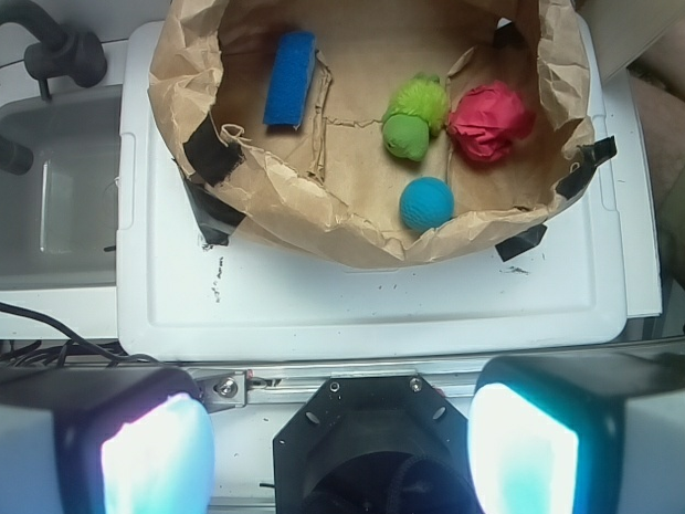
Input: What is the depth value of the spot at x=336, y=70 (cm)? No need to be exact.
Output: 31 centimeters
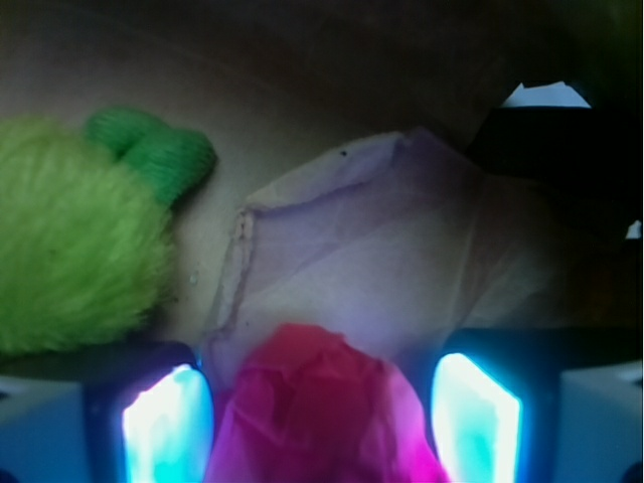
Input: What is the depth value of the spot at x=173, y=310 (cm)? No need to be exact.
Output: 7 centimeters
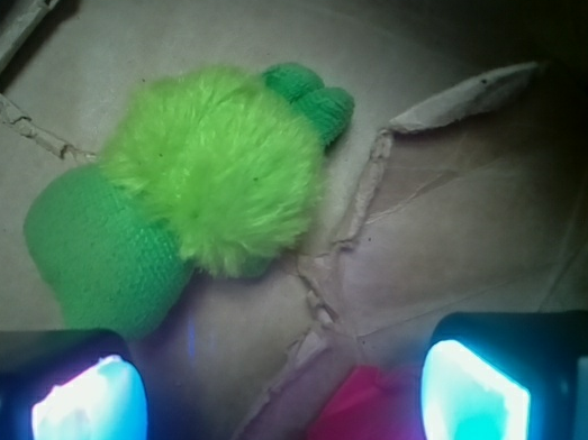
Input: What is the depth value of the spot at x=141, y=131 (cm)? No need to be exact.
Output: 7 centimeters
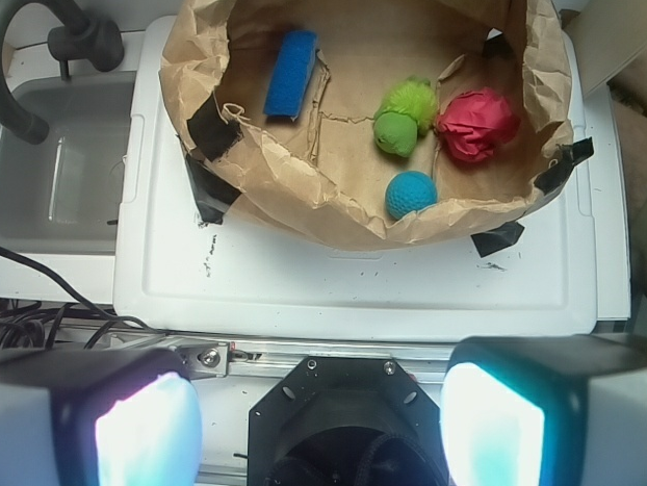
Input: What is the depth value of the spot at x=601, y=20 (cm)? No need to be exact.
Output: 27 centimeters
